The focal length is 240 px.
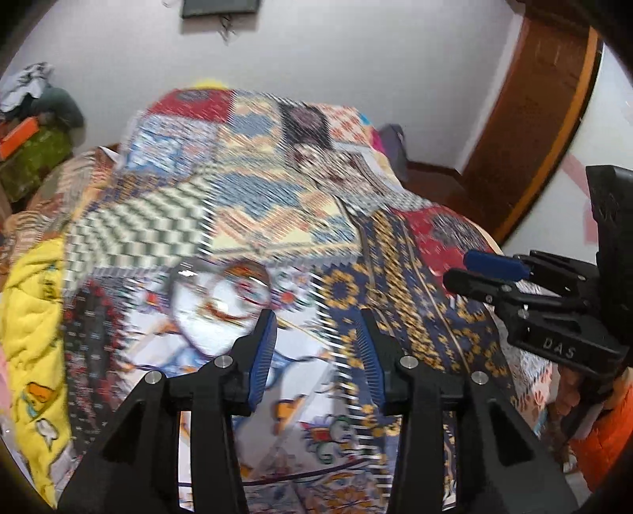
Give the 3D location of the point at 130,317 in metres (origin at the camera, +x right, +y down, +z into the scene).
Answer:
(-0.174, 0.058, 0.171)

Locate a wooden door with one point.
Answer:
(534, 119)

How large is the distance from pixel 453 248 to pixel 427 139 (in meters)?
1.76

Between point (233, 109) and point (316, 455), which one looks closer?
point (316, 455)

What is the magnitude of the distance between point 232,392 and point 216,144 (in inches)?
22.31

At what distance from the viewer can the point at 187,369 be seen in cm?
16.5

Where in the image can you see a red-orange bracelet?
[245, 285]

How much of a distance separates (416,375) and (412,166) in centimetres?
204.9

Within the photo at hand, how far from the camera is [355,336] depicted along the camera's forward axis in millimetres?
221

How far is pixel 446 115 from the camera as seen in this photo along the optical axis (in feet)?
4.81

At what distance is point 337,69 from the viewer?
1104mm

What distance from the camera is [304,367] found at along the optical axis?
193 millimetres

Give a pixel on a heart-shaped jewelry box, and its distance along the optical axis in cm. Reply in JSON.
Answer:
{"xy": [214, 308], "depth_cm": 18.7}

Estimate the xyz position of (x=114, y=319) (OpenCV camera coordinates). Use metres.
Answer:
(-0.197, 0.063, 0.168)

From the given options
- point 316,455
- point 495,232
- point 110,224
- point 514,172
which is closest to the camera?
point 316,455

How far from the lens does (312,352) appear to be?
0.20m

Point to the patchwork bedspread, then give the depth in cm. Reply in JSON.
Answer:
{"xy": [277, 206], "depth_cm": 28.2}

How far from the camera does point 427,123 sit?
1.51 m

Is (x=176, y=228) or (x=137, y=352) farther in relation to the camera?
(x=176, y=228)

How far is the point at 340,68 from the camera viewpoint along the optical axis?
3.613ft

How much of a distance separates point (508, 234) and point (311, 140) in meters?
1.10

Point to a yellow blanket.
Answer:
(32, 316)
